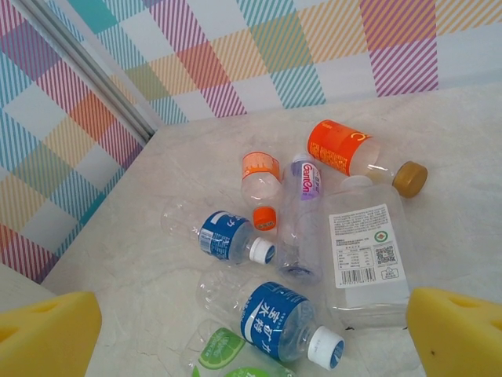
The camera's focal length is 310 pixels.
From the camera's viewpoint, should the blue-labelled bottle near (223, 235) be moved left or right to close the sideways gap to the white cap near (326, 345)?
Right
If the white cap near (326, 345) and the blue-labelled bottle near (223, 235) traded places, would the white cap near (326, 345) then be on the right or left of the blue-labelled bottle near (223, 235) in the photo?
Left
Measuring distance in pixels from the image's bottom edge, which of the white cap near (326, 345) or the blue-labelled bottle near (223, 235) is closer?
The white cap
